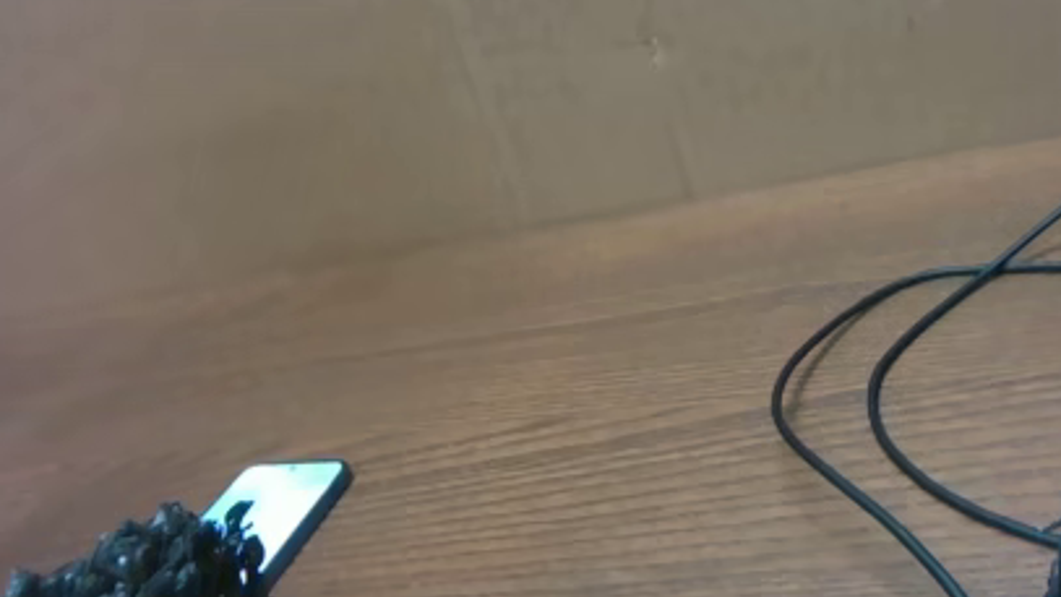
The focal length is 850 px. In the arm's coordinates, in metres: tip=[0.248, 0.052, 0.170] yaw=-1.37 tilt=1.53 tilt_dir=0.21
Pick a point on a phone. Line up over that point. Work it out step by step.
Phone: pixel (295, 488)
Spot straight below the gripper: below the picture
Offset right in the picture ≈ -0.249 m
Offset up in the picture ≈ 0.268 m
Picture right, in the arm's axes = (cos(yaw), sin(yaw)) = (cos(-1.37), sin(-1.37)) = (0.199, -0.980)
Picture up, in the arm's axes = (-sin(yaw), cos(yaw)) = (0.980, 0.199)
Move = offset right * picture right + offset up * picture up = -0.249 * (0.199, -0.980) + 0.268 * (0.980, 0.199) = (0.213, 0.297) m
Target = tip + move = (0.248, 0.052) + (0.213, 0.297) = (0.461, 0.349) m
Distance to move = sqrt(0.213^2 + 0.297^2) = 0.365 m
Lined up to begin with (within 0.02 m)? 0.365 >= 0.02, so no
